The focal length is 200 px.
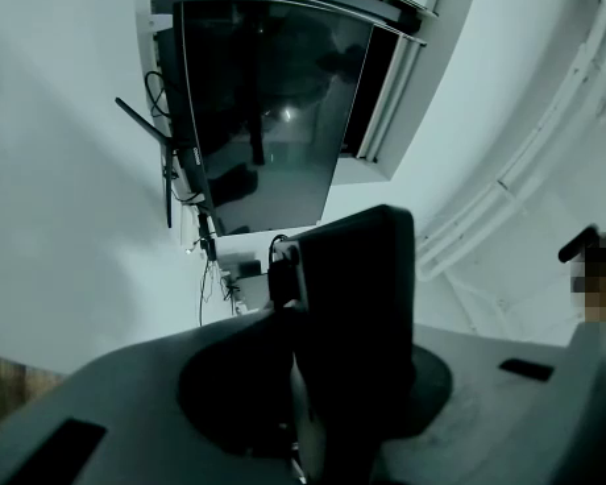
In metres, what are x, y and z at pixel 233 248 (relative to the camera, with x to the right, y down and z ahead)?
(-0.424, 0.043, 1.197)

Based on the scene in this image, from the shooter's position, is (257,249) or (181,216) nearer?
(181,216)

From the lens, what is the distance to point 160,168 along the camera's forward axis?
418 millimetres

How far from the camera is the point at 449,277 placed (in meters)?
2.196

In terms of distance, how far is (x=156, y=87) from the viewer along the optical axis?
0.323 metres

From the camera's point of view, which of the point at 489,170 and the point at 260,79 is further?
the point at 489,170

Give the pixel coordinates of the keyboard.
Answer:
(352, 306)

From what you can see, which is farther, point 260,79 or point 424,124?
point 424,124

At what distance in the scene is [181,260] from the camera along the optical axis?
0.549 metres

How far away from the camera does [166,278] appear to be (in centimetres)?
43.2

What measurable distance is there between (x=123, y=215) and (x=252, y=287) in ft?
3.226

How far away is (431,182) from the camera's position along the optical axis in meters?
1.266

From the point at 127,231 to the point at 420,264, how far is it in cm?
254.5

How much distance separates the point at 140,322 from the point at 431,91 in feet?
4.098

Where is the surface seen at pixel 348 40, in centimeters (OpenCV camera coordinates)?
(8.9, -38.7, 26.0)

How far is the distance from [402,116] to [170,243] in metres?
1.165

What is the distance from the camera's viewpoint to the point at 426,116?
2.431ft

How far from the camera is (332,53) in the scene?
0.917ft
